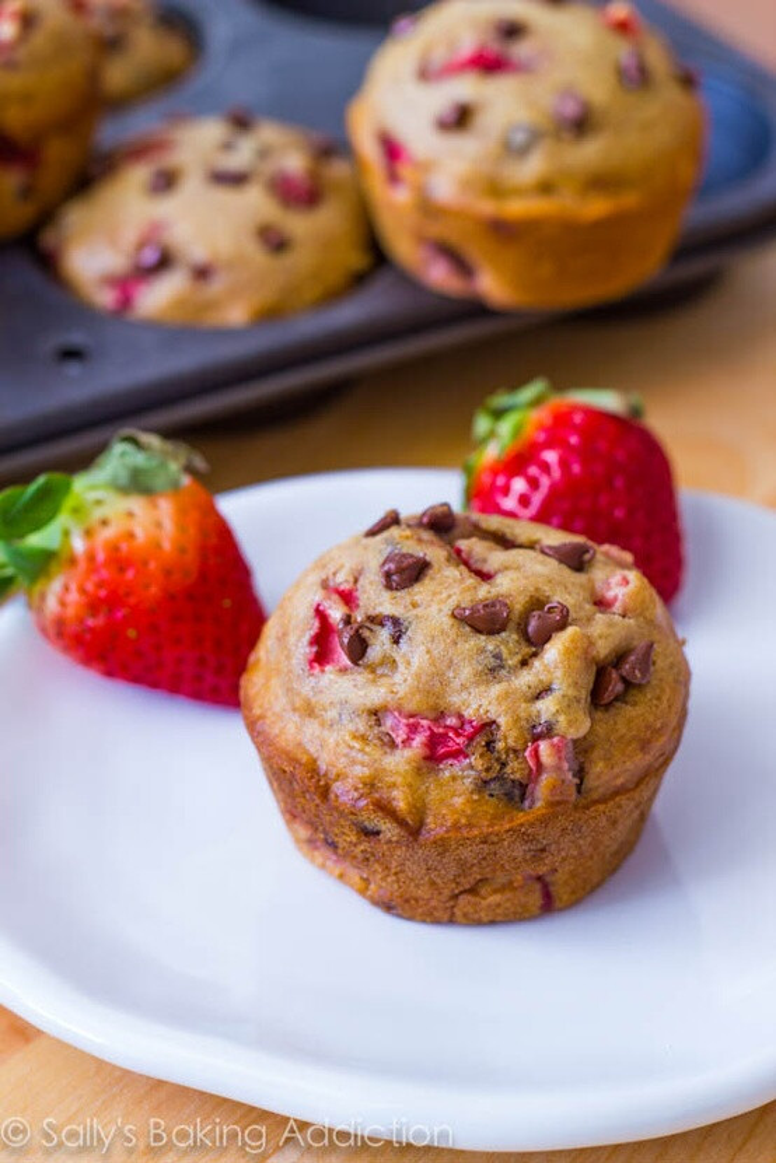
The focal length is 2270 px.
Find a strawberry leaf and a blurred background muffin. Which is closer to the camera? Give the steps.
Strawberry leaf: pixel (607, 400), depth ≈ 41.9 cm
Blurred background muffin: pixel (213, 226), depth ≈ 50.0 cm
Comparison: 41.9 < 50.0
Closer: strawberry leaf
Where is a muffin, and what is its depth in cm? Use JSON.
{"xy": [465, 714], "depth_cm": 34.8}
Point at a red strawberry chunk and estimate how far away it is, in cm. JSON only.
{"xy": [433, 735], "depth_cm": 34.9}
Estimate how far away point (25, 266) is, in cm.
51.2
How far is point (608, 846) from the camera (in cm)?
36.2
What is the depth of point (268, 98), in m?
0.58
